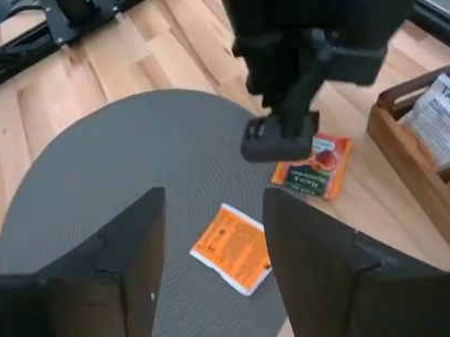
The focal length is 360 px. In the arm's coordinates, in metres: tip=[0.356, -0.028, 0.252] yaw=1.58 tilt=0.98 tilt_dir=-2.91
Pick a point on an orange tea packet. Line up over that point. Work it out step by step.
Orange tea packet: at (312, 176)
Spot straight below the gripper: (285, 316)
Gap right in the picture ≈ 0.048 m
Gap up in the picture ≈ 0.130 m
Picture right, in the arm's axes = (cos(yaw), sin(yaw)) = (cos(1.58), sin(1.58)) = (-0.009, 1.000)
Picture up, in the arm's axes = (-sin(yaw), cos(yaw)) = (-1.000, -0.009)
Move = gap right × picture right + gap up × picture up = 0.048 × (-0.009, 1.000) + 0.130 × (-1.000, -0.009) = (-0.130, 0.047) m
New position = tip + move = (0.356, -0.028) + (-0.130, 0.047) = (0.226, 0.019) m
Distance to move = √((-0.130)² + 0.047²) = 0.138 m
Lined up before the move (within 0.02 m)? 0.138 ≥ 0.02, so no
